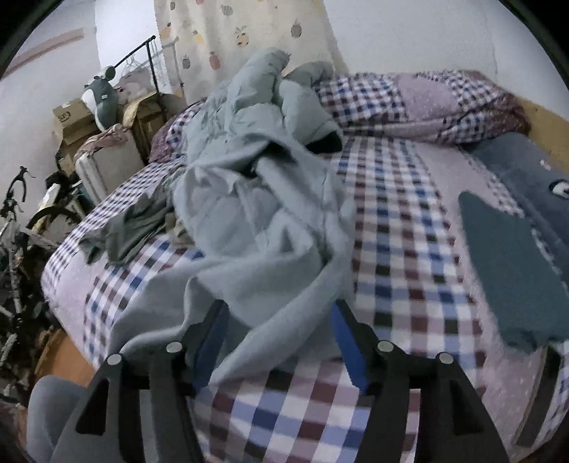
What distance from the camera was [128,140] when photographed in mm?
1084

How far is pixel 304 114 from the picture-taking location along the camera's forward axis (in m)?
0.518

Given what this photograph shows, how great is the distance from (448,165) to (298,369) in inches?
29.08

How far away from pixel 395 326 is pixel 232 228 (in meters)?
0.265

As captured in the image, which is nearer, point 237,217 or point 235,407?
point 235,407

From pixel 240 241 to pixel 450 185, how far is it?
53.7cm

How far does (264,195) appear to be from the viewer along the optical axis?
0.332 metres

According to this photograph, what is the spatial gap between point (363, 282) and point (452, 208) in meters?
0.307

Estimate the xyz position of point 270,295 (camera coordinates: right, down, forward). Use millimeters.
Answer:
(-9, 45, 199)

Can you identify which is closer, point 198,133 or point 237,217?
point 237,217

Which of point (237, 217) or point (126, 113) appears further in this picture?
point (126, 113)

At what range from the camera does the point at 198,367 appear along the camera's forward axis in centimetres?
6.6

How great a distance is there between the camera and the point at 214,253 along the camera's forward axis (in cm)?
31.1

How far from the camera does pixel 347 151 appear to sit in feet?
1.992

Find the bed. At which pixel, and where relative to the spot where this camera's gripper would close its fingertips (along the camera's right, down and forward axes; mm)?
[409,256], offset (210, -20, 185)

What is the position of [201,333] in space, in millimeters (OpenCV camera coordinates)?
(-32, 35, 80)

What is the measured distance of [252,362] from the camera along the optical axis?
0.593ft

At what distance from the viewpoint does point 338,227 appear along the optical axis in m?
0.231
